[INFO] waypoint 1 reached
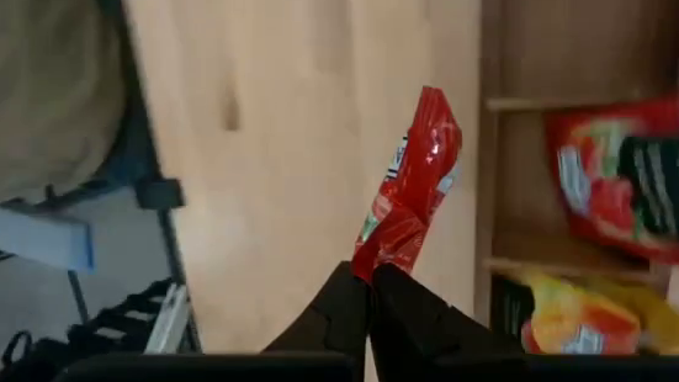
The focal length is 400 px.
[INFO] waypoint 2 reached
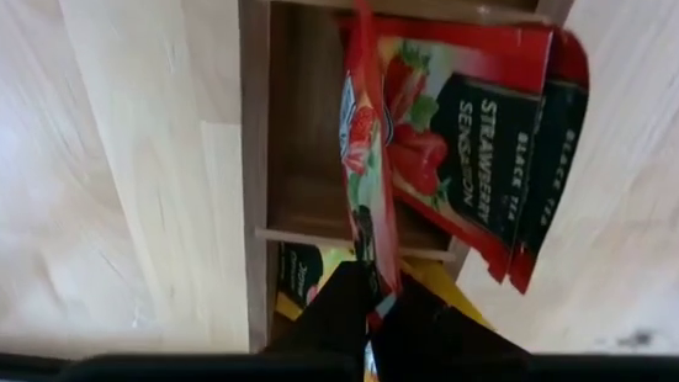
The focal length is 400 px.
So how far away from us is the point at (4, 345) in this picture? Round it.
28 cm
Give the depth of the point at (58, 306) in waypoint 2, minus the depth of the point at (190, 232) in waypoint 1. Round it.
-10 cm
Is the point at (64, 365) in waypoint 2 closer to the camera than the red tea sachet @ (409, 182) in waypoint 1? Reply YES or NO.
NO
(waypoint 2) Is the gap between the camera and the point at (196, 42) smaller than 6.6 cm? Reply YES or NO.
NO
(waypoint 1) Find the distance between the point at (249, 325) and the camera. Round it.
35 cm
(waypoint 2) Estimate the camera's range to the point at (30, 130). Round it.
17 cm
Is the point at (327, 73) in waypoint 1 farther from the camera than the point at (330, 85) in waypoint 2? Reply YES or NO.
YES
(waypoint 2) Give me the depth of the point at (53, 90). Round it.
16 cm
